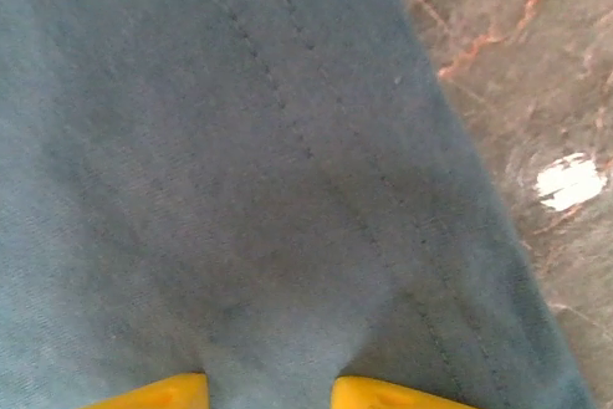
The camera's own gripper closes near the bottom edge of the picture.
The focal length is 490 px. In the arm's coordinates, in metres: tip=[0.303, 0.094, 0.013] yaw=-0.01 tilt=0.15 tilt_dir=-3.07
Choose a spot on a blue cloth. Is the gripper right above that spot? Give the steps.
Blue cloth: at (172, 148)
Where the gripper would land: (276, 395)
Error right in the image: about -0.015 m
Error up in the image: about 0.049 m
Image right, in the arm's axes = (cos(yaw), sin(yaw)) = (cos(-0.01), sin(-0.01)) = (1.000, -0.010)
Image up, in the arm's axes = (-sin(yaw), cos(yaw)) = (0.010, 1.000)
Move = error right * image right + error up * image up = -0.015 * (1.000, -0.010) + 0.049 * (0.010, 1.000) = (-0.015, 0.049) m
Goal = tip + move = (0.303, 0.094) + (-0.015, 0.049) = (0.288, 0.143) m
Length of the move = sqrt((-0.015)^2 + 0.049^2) = 0.051 m
Lined up (within 0.02 m)? 0.051 >= 0.02, so no
